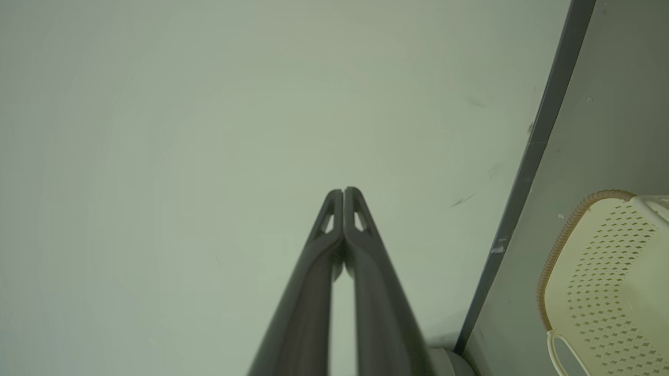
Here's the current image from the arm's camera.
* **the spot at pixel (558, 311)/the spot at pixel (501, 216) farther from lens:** spot at pixel (501, 216)
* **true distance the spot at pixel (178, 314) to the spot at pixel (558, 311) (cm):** 94.2
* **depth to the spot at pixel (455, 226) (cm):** 74.3
